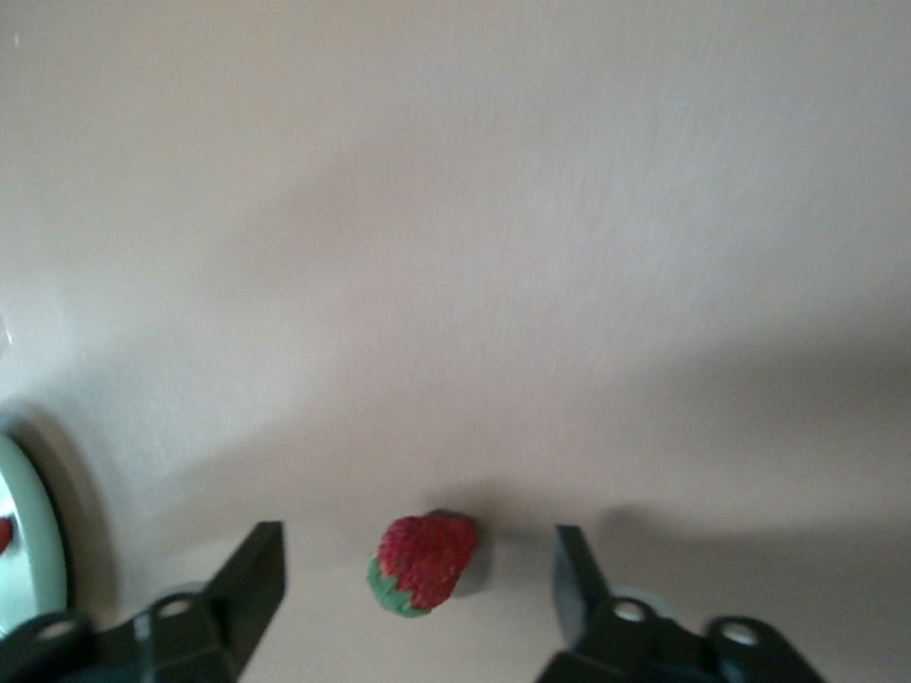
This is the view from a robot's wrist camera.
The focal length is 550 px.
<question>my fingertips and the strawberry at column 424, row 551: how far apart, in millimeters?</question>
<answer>3 mm</answer>
